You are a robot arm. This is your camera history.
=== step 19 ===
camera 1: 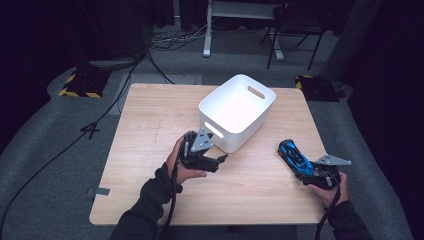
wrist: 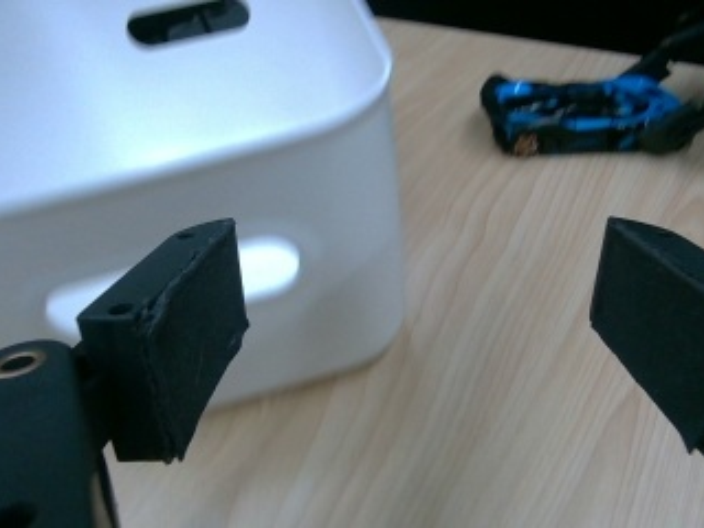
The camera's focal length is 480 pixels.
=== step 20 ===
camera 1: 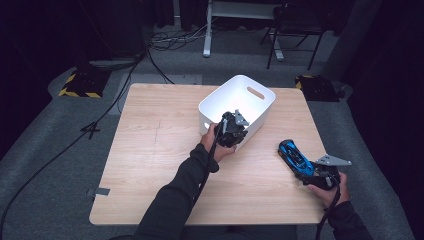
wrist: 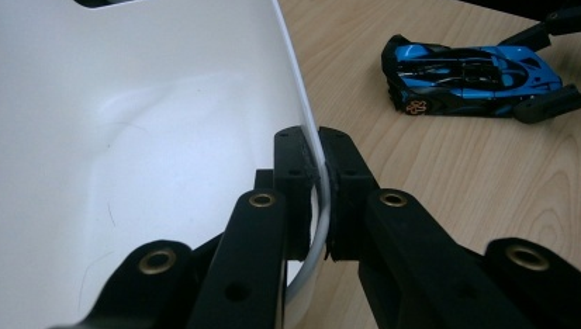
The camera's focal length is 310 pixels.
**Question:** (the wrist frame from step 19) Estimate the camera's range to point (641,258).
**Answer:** 8.0 cm

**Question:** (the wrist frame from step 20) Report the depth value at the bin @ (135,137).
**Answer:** 27.3 cm

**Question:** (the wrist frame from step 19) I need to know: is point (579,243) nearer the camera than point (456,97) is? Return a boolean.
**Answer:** True

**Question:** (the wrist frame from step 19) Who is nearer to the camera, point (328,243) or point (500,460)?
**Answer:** Point (328,243)

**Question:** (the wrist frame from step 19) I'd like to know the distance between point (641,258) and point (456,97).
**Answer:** 34.7 cm

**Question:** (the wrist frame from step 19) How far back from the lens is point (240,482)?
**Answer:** 21.3 cm

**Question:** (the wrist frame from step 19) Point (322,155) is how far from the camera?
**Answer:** 14.6 cm

